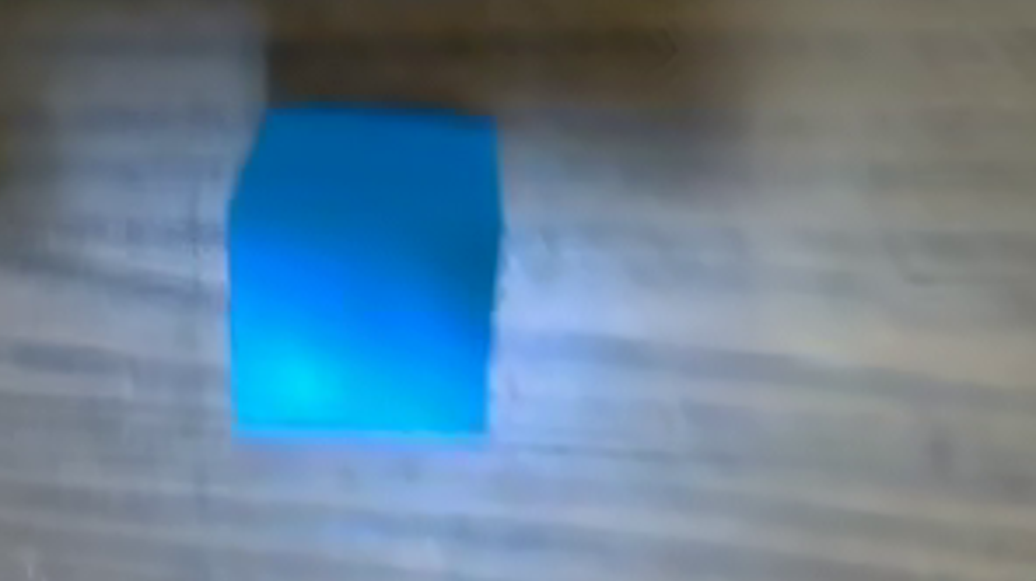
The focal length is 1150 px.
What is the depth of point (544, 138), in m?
0.131
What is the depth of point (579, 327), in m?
0.143
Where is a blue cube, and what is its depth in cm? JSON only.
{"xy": [365, 204], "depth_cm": 11.0}
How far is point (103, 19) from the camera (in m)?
0.124
